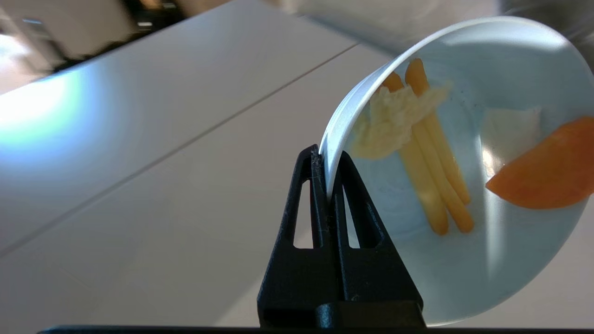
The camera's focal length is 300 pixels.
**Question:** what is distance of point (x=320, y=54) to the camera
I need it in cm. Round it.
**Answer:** 55 cm, roughly.

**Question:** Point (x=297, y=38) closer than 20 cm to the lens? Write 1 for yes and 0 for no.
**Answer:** 0

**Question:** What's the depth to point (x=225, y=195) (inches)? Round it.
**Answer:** Estimated at 14 in.

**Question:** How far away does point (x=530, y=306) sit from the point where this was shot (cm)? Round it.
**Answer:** Looks like 25 cm.

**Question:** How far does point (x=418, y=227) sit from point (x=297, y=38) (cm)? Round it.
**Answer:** That's roughly 51 cm.

